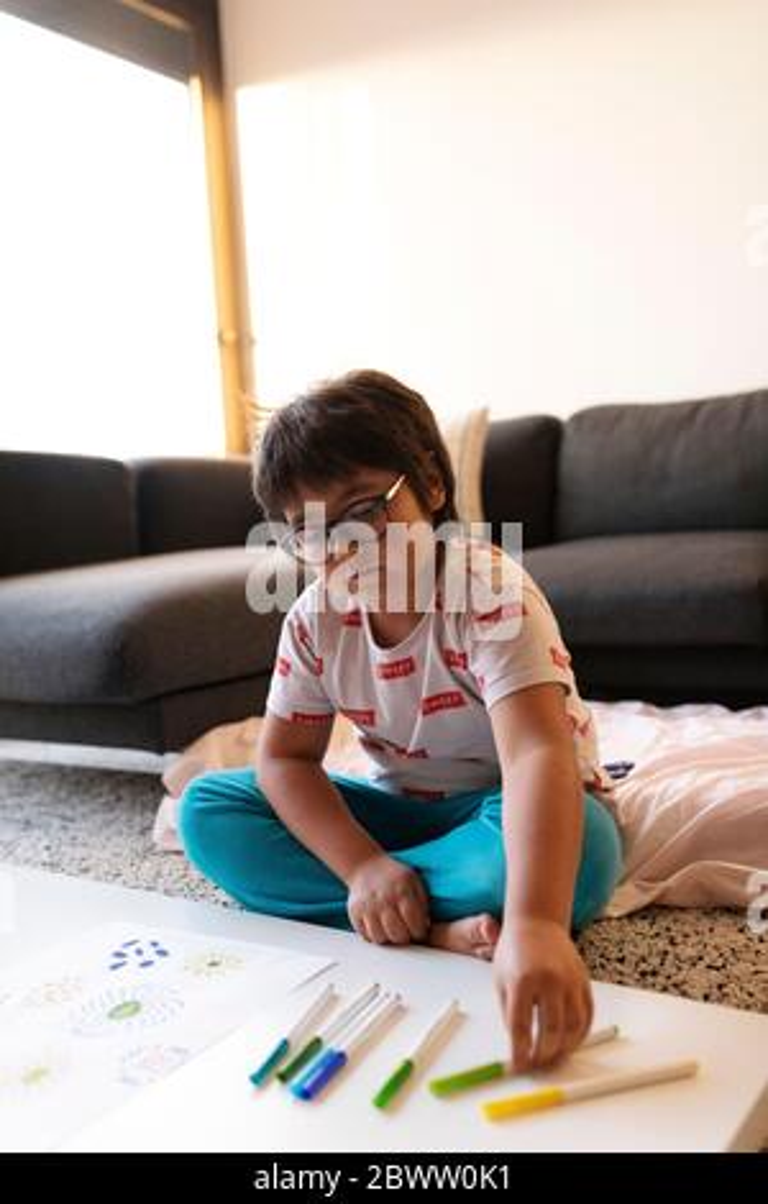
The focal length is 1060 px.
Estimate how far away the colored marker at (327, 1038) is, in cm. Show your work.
Edges: (277, 1081), (379, 985)
Real size across the view ~ 8.6 cm
Apparent size = sqrt((379 - 277)**2 + (1081 - 985)**2) = 140 px
Depth = focal length * real size / apparent size = 1060 * 8.6 / 140 = 65.1 cm
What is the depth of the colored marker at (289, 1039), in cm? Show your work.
Edges: (335, 991), (252, 1086)
Real size across the view ~ 7.7 cm
Apparent size = sqrt((335 - 252)**2 + (1086 - 991)**2) = 126 px
Depth = focal length * real size / apparent size = 1060 * 7.7 / 126 = 64.8 cm
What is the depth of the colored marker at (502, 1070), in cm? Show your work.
Edges: (429, 1091), (619, 1034)
Real size across the view ~ 11.1 cm
Apparent size = sqrt((619 - 429)**2 + (1091 - 1034)**2) = 198 px
Depth = focal length * real size / apparent size = 1060 * 11.1 / 198 = 59.4 cm
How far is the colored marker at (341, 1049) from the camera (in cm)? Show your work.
Edges: (293, 1098), (402, 998)
Real size across the view ~ 8.7 cm
Apparent size = sqrt((402 - 293)**2 + (1098 - 998)**2) = 148 px
Depth = focal length * real size / apparent size = 1060 * 8.7 / 148 = 62.3 cm
